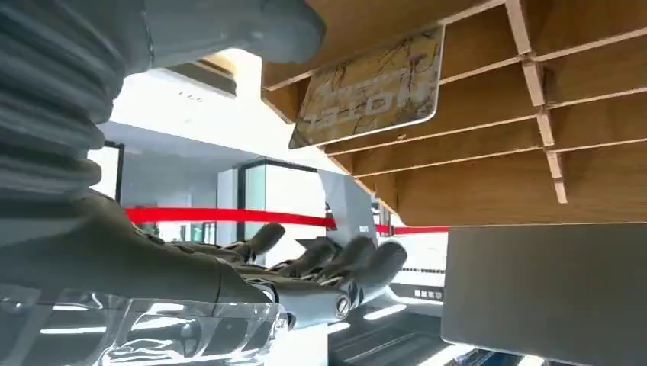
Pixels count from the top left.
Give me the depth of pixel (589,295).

23.2 centimeters

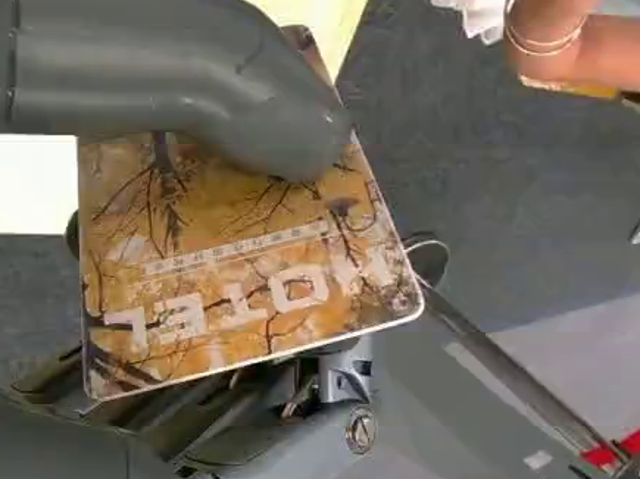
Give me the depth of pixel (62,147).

42.9 centimeters

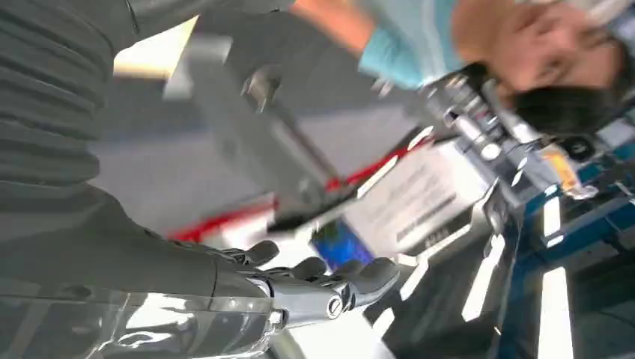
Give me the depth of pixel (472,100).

181.5 centimeters

